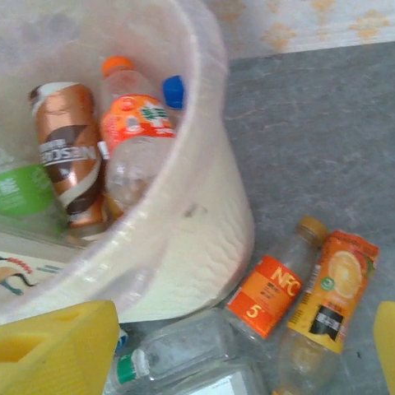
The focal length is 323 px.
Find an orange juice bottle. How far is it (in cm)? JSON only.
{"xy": [334, 300], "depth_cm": 34.0}
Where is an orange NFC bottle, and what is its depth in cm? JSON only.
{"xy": [276, 291], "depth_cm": 35.6}
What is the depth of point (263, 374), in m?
0.38
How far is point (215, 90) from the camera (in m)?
0.19
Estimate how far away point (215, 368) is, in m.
0.36
